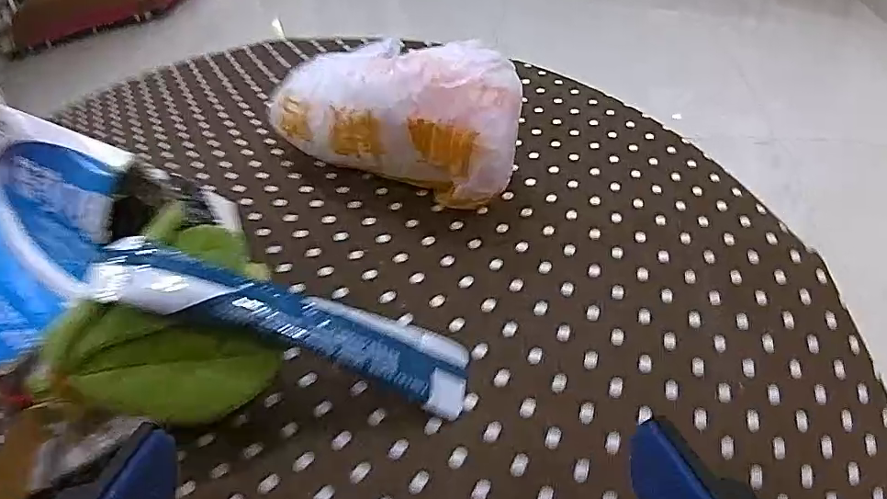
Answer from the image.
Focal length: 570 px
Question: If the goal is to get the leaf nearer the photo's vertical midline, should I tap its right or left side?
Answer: left

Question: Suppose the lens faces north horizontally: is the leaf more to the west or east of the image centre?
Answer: west

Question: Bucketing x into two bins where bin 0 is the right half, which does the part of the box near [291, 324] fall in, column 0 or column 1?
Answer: column 1

